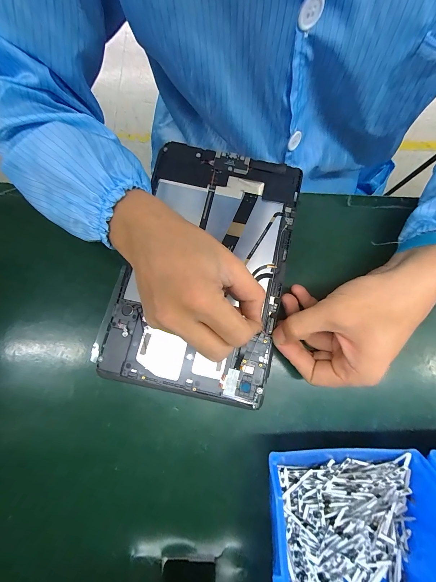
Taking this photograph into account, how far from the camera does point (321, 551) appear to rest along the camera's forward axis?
0.674 ft

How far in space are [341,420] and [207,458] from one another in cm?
13.3

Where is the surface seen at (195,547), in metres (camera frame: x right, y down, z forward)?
(-0.019, 0.220, 0.213)

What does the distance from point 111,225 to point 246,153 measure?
185 millimetres

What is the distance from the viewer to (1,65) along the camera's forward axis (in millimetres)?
212

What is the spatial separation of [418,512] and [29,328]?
18.44 inches

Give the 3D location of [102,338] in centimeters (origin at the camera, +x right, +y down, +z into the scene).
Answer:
(-10.5, 4.3, 22.7)

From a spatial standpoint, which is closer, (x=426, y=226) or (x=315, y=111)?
(x=426, y=226)

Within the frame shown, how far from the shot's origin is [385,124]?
10.60 inches

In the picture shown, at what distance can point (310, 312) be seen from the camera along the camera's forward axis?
0.630 ft

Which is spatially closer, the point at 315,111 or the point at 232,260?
the point at 232,260

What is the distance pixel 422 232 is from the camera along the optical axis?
21.1 cm

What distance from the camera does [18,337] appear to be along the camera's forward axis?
34.0cm

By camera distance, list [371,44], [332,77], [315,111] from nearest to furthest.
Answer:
[371,44], [332,77], [315,111]

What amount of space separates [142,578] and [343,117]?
0.479 metres

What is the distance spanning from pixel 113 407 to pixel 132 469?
0.058 m

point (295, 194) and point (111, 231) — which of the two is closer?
point (111, 231)

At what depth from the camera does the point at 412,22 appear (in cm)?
18.6

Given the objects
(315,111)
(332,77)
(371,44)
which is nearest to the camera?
(371,44)

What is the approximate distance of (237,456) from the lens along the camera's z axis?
0.756ft

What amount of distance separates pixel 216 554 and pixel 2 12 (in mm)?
459

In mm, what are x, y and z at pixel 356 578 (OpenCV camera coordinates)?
(115, 238, 206)

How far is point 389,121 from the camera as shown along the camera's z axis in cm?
26.5
